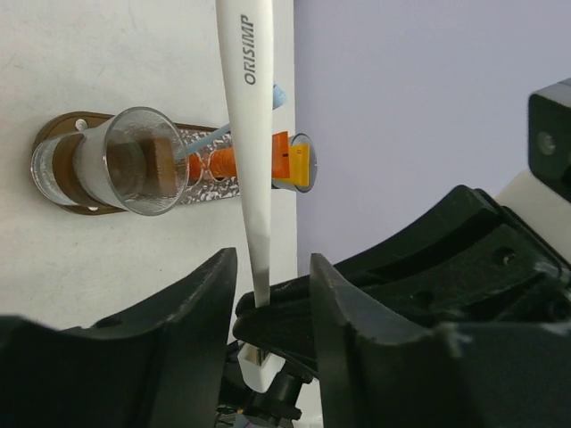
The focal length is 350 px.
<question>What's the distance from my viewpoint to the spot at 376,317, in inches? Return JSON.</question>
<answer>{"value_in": 3.1}</answer>
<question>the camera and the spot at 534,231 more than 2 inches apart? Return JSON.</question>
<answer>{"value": true}</answer>
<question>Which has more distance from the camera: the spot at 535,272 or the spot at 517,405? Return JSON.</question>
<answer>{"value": "spot at 535,272"}</answer>
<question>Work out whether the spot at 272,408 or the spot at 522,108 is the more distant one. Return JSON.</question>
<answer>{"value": "spot at 522,108"}</answer>
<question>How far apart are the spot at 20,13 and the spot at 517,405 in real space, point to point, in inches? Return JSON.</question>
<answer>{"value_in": 16.7}</answer>
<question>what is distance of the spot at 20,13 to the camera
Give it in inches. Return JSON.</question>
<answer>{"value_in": 12.1}</answer>
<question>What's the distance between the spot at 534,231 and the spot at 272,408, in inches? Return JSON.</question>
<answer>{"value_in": 16.2}</answer>
